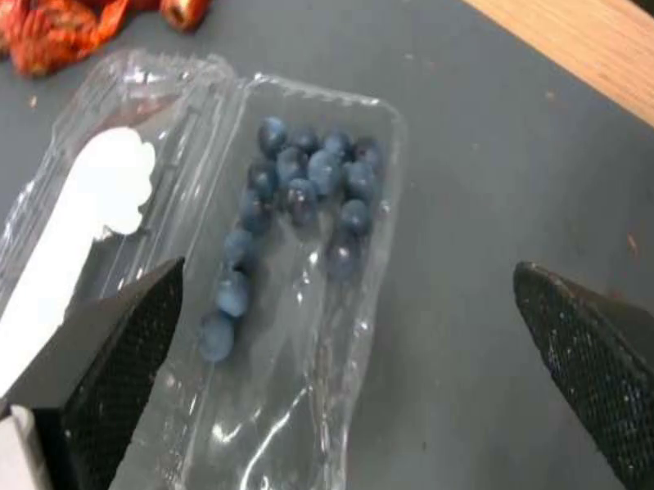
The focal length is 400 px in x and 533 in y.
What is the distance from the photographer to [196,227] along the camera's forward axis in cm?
24.0

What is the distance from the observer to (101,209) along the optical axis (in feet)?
0.68

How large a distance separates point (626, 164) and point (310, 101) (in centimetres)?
22.9

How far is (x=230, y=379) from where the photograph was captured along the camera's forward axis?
20.7 cm

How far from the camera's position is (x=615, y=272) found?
0.25 metres

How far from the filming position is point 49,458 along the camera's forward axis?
6.6 centimetres

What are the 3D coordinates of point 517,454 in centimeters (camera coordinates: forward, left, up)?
(20.6, -9.8, -8.1)

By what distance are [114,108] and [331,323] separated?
188 millimetres

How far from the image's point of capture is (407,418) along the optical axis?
0.21 m

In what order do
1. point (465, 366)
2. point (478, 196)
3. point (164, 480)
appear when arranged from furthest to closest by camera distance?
point (478, 196), point (465, 366), point (164, 480)

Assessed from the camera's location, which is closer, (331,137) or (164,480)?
(164,480)

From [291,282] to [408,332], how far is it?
70 mm

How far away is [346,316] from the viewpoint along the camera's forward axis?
227 millimetres

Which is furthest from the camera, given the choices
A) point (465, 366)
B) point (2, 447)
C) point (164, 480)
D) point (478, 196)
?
point (478, 196)

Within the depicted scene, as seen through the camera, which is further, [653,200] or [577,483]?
[653,200]

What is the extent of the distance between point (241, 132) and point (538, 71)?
0.24 metres

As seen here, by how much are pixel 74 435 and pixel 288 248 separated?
0.578 ft

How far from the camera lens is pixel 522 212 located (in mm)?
266

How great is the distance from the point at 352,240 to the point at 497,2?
246 millimetres

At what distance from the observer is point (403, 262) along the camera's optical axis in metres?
0.24

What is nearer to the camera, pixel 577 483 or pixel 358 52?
pixel 577 483

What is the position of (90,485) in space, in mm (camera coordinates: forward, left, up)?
(71, 44, -34)

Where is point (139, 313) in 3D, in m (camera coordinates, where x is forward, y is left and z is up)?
(0.090, 0.044, -0.012)
